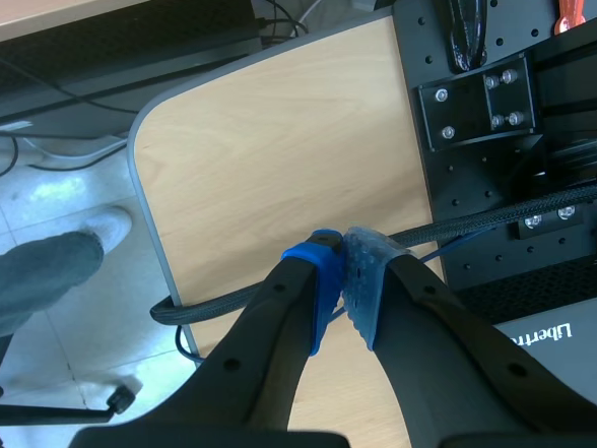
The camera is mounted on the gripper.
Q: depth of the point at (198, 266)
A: Around 13.9in
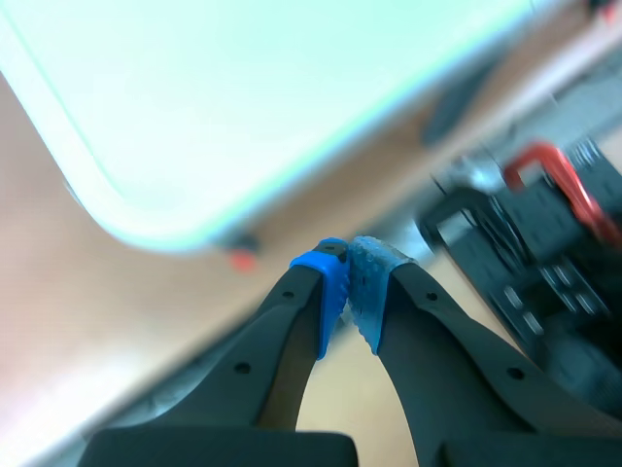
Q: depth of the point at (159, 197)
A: Around 8.2in
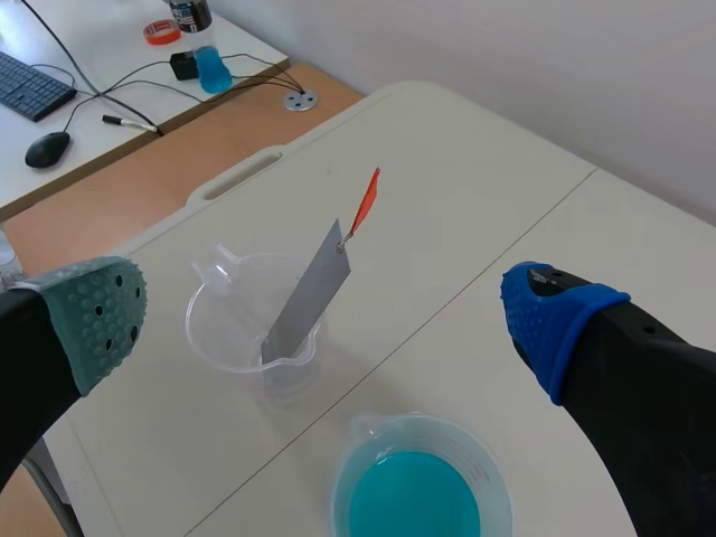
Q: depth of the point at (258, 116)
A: Around 35.7in
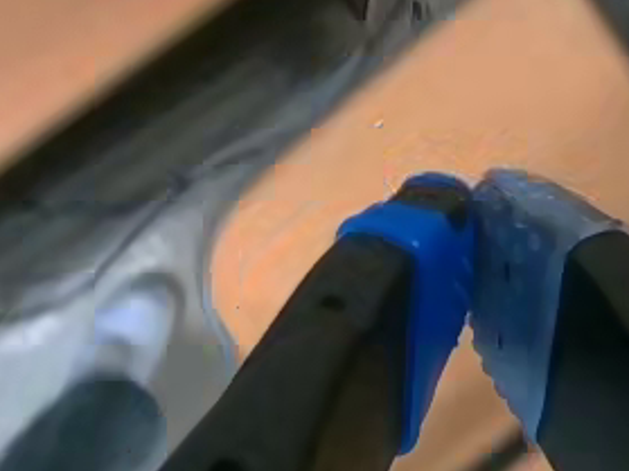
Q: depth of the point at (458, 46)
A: Around 16.2in
